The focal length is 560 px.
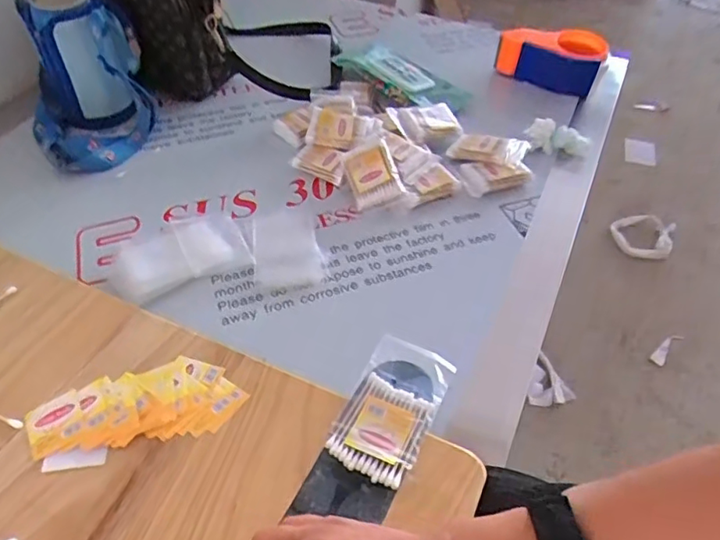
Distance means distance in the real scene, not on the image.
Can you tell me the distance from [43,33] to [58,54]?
0.086 ft

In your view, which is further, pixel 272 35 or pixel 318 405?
pixel 272 35

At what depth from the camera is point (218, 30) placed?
76.3cm

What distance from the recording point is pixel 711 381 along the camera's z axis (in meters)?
1.07

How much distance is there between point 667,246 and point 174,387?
3.901 ft

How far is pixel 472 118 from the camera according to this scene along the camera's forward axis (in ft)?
3.50

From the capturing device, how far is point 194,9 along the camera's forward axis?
728 millimetres

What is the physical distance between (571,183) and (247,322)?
0.48 meters

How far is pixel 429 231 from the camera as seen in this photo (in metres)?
0.65

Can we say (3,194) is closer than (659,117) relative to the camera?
Yes

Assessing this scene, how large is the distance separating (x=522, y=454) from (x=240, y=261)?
0.64 m

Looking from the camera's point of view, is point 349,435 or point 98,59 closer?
point 349,435

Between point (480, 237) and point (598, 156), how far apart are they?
0.23m

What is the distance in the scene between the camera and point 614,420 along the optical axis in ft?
3.38

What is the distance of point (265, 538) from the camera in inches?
13.37

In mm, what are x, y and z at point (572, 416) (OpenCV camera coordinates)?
(385, 266, 1019)

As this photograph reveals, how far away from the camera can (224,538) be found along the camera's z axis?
0.36 metres

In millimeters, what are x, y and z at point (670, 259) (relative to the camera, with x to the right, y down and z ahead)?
(706, -24, 1278)

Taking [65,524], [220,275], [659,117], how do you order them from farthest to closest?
[659,117] → [220,275] → [65,524]

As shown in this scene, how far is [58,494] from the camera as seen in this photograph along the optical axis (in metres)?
0.38

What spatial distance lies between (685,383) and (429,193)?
0.74 metres

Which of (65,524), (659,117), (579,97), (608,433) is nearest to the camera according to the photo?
(65,524)

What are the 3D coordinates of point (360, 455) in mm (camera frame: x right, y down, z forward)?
(0, 132, 401)
